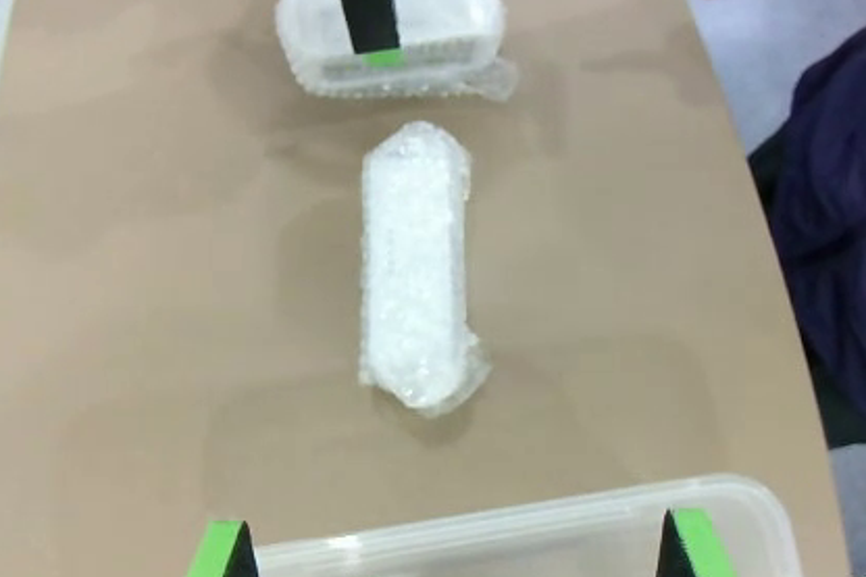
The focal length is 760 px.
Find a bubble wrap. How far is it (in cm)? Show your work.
Location: (419, 346)
Endpoints: (363, 269), (465, 269)
Size in the image = 465 - 363 = 102 px
Actual size: about 5.8 cm
Distance from the camera = focal length * actual size / size in the image = 760 * 5.8 / 102 = 43.2 cm
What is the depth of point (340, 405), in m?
0.48
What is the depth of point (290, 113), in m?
0.55
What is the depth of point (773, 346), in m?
0.51
